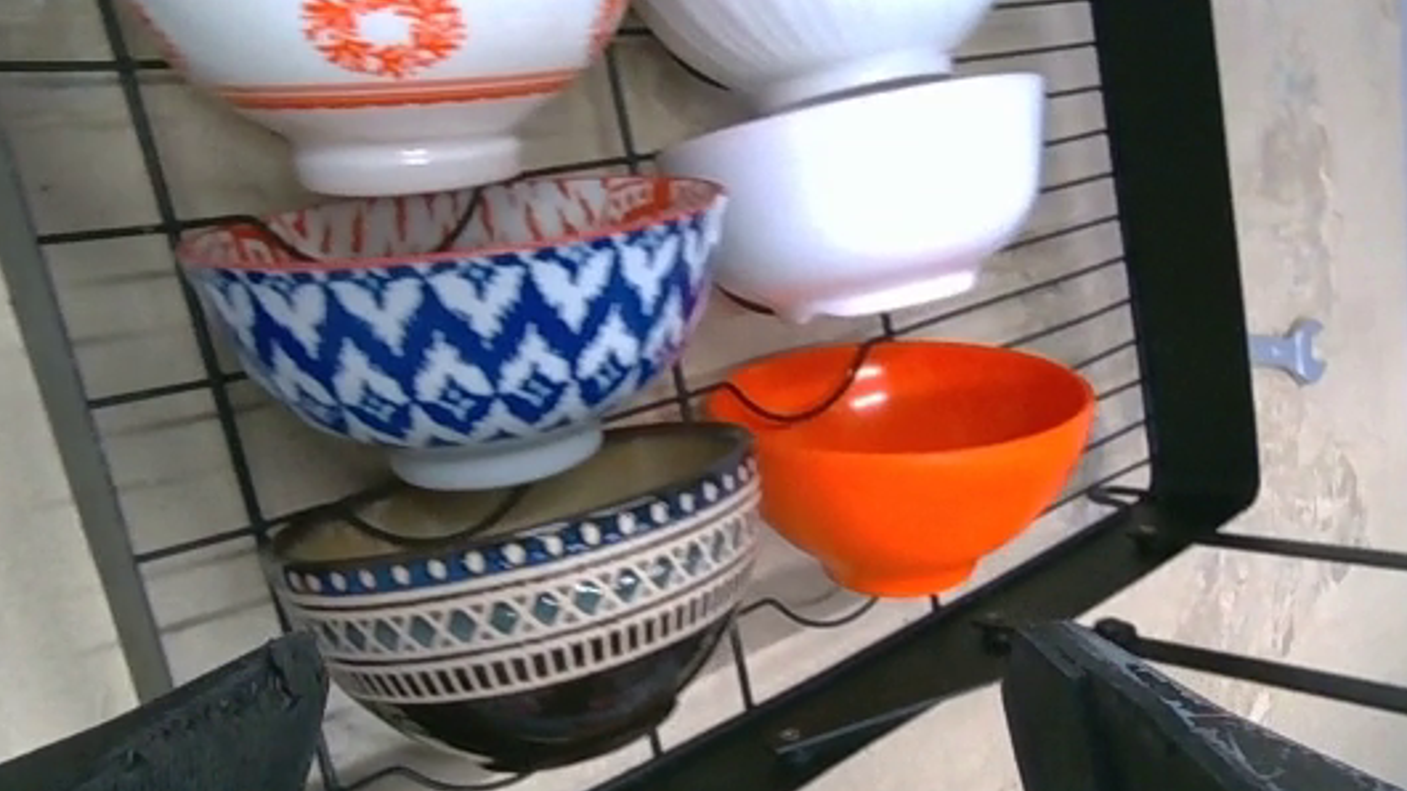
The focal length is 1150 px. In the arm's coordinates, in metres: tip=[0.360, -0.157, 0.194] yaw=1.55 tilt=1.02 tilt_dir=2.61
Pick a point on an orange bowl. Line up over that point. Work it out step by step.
Orange bowl: pixel (919, 471)
Spot straight below the gripper: (436, 591)
Gap right in the image ~ 0.131 m
Gap up in the image ~ 0.022 m
Image right, in the arm's axes = (cos(yaw), sin(yaw)) = (cos(1.55), sin(1.55)) = (0.021, 1.000)
Image up, in the arm's axes = (-sin(yaw), cos(yaw)) = (-1.000, 0.021)
Move = gap right * image right + gap up * image up = 0.131 * (0.021, 1.000) + 0.022 * (-1.000, 0.021) = (-0.019, 0.131) m
New position = tip + move = (0.360, -0.157) + (-0.019, 0.131) = (0.341, -0.026) m
Length of the move = sqrt((-0.019)**2 + 0.131**2) = 0.132 m
Already lined up (within 0.02 m)? 0.132 >= 0.02, so no
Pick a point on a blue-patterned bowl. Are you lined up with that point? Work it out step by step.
Blue-patterned bowl: pixel (449, 325)
Spot straight below the gripper: (436, 591)
Gap right in the image ~ -0.001 m
Gap up in the image ~ 0.048 m
Image right, in the arm's axes = (cos(yaw), sin(yaw)) = (cos(1.55), sin(1.55)) = (0.021, 1.000)
Image up, in the arm's axes = (-sin(yaw), cos(yaw)) = (-1.000, 0.021)
Move = gap right * image right + gap up * image up = -0.001 * (0.021, 1.000) + 0.048 * (-1.000, 0.021) = (-0.048, 0.000) m
New position = tip + move = (0.360, -0.157) + (-0.048, 0.000) = (0.312, -0.157) m
Length of the move = sqrt((-0.048)**2 + 0.000**2) = 0.048 m
Lined up (within 0.02 m)? 0.048 >= 0.02, so no
